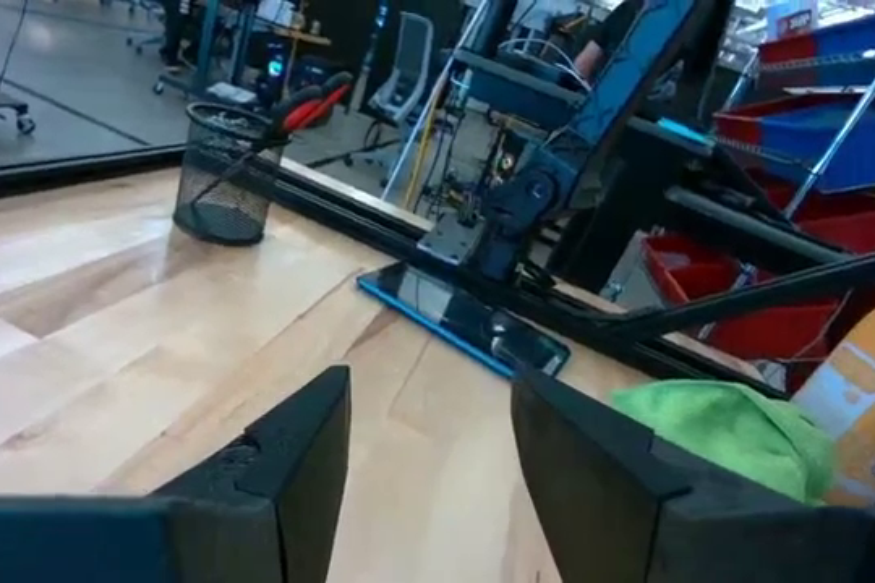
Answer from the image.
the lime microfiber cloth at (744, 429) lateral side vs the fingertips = right
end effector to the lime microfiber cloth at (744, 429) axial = 21.0 cm
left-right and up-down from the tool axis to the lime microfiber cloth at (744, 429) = 23.8 cm right; 15.3 cm down
